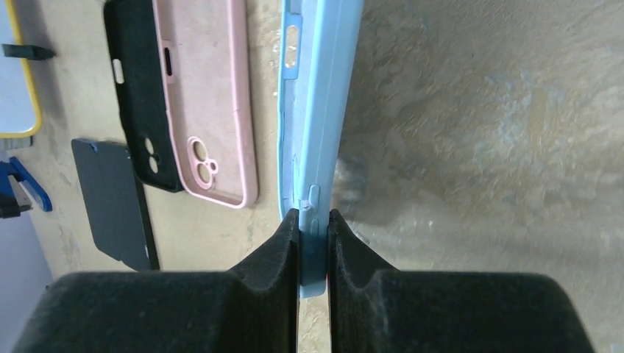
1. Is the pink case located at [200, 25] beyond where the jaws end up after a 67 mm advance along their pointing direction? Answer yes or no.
yes
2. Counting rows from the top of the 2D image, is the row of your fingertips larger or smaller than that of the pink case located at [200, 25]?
larger
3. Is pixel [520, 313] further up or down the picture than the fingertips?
down
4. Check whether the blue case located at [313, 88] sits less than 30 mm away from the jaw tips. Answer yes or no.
no
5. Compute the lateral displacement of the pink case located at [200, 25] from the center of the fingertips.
left 0.07 m
